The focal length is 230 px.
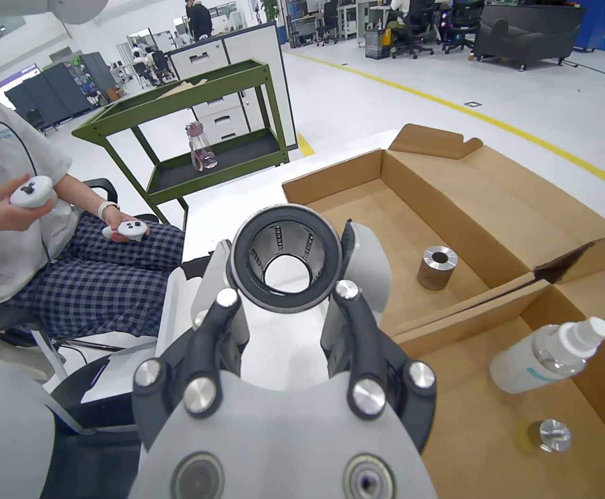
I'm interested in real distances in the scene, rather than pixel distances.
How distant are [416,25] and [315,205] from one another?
4800 millimetres

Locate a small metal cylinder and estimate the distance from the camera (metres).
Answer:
(437, 267), 0.266 metres

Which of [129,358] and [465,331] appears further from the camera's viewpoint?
[129,358]

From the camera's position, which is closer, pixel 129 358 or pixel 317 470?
pixel 317 470

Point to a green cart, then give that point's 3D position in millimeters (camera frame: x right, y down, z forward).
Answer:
[183,99], at (-380, -490, 771)

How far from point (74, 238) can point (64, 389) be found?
41.2 cm

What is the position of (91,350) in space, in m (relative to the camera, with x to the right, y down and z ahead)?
(-0.647, 0.357, 0.697)

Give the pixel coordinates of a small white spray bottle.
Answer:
(543, 355)

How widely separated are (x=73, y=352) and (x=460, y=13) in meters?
5.575

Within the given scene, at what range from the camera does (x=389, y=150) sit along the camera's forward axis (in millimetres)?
433

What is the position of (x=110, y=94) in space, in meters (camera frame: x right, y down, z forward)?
(-4.118, -3.309, 4.895)

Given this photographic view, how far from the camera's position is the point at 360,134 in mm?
1915

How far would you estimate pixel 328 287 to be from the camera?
9.9 centimetres

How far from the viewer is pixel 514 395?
20.5cm

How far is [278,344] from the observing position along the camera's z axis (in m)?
0.307

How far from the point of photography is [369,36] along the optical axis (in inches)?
151.11

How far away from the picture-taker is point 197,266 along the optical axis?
1.008 ft

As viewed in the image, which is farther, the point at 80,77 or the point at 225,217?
the point at 80,77

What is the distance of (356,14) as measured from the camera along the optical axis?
4.358 meters

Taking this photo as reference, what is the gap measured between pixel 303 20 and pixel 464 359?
7.043m
